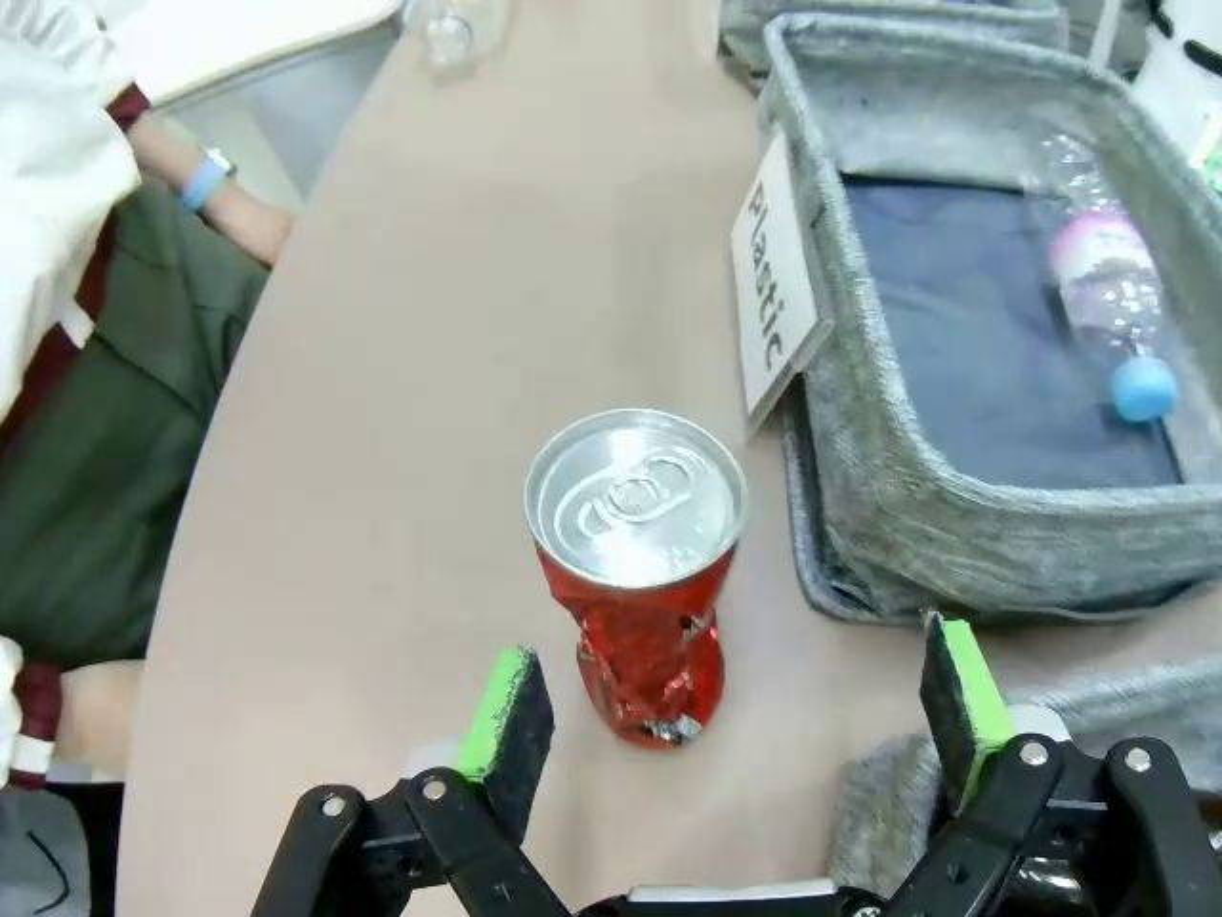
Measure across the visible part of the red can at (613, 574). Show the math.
Real size ≈ 4.1 cm
Edges: (543, 565), (721, 588)
Size in pixels = √((721 − 543)² + (588 − 565)²) = 179 px
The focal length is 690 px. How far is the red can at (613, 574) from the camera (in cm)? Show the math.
Depth = focal length × real size ÷ size in pixels = 690 × 4.1 ÷ 179 = 15.8 cm
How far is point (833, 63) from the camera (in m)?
0.315
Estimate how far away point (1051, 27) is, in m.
0.316
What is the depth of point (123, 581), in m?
0.342
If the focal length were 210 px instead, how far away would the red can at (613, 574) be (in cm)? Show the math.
Depth = focal length × real size ÷ size in pixels = 210 × 4.1 ÷ 179 = 4.8 cm
